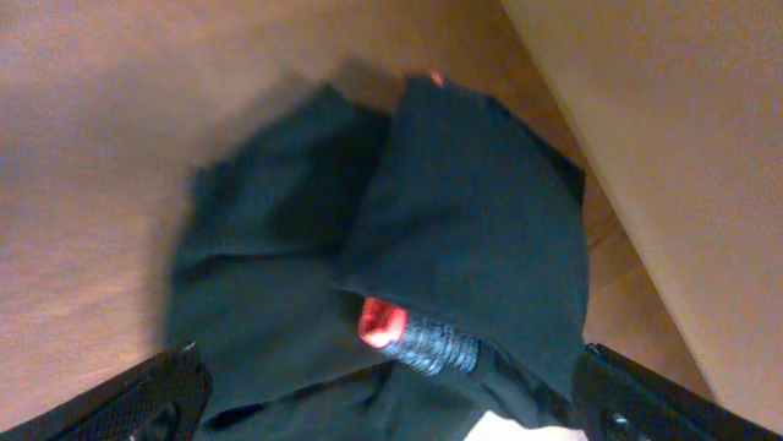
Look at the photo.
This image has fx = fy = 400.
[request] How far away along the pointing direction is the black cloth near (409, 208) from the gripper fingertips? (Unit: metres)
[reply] About 0.108 metres
